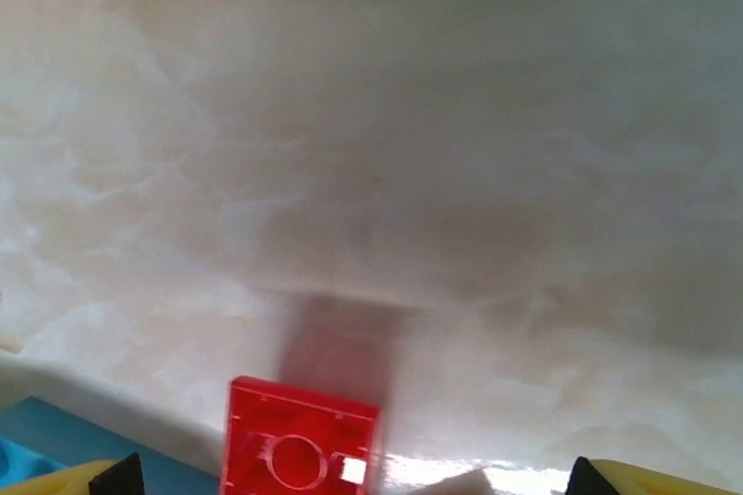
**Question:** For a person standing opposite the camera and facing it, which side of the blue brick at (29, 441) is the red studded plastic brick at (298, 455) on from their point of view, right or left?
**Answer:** left

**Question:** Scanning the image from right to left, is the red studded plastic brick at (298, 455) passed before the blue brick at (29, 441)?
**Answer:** yes

